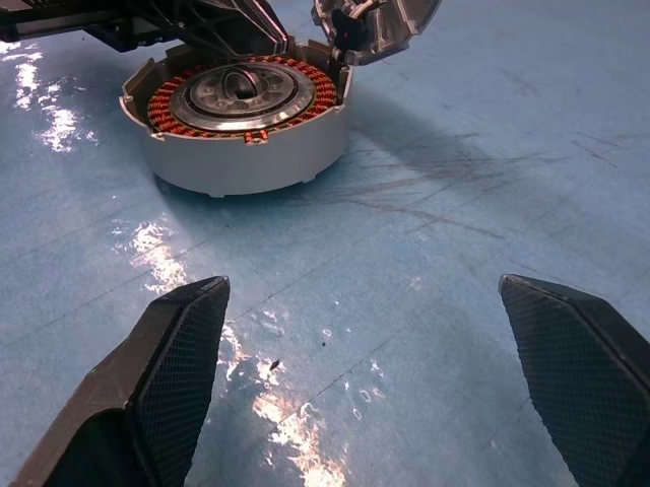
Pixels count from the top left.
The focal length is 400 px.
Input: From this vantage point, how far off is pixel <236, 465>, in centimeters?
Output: about 10.3 cm
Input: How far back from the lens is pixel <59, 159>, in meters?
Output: about 0.191 m
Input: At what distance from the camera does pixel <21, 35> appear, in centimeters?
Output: about 15.0 cm
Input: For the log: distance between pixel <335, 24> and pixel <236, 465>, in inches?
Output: about 6.9 in
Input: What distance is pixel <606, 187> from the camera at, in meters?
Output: about 0.172 m
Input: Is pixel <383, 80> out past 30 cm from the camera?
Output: no
